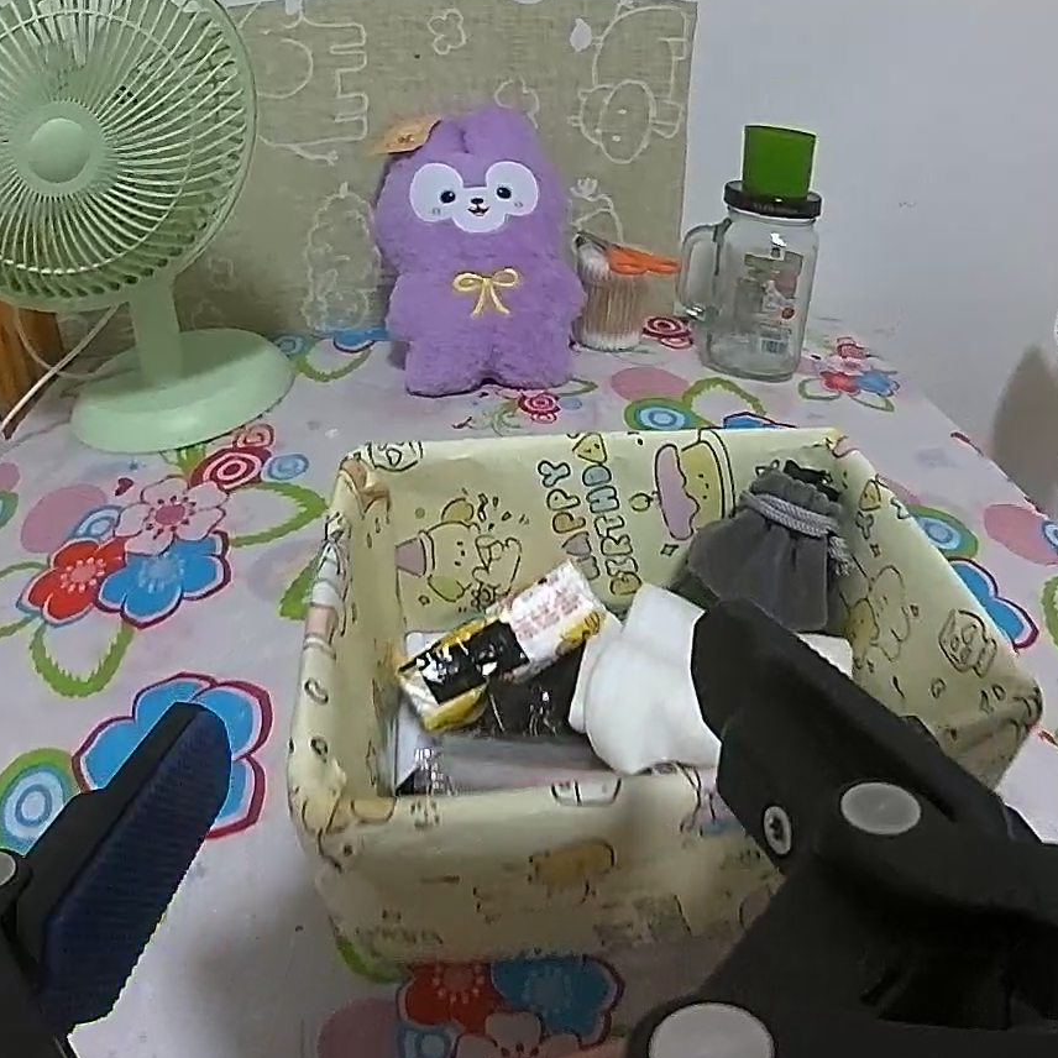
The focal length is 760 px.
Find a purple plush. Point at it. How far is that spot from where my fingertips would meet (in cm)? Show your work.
Where the fingertips would meet: pixel (538, 690), depth ~ 13.1 cm
Purple plush: pixel (487, 296), depth ~ 49.5 cm
Forward = object depth - fingertip depth = 49.5 - 13.1 = 36.4 cm
Right of the fingertips ~ -3.5 cm
Down from the fingertips ~ -16.6 cm
Straight-line distance = sqrt(forward**2 + right**2 + down**2) = sqrt(36.4**2 + (-3.5)**2 + (-16.6)**2) = 40.2 cm
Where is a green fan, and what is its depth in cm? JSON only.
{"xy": [83, 111], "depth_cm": 30.0}
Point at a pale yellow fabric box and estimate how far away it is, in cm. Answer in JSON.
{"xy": [433, 529], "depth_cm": 28.4}
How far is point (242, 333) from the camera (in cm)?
56.3
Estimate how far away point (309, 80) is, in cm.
51.0
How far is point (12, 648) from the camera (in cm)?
30.2
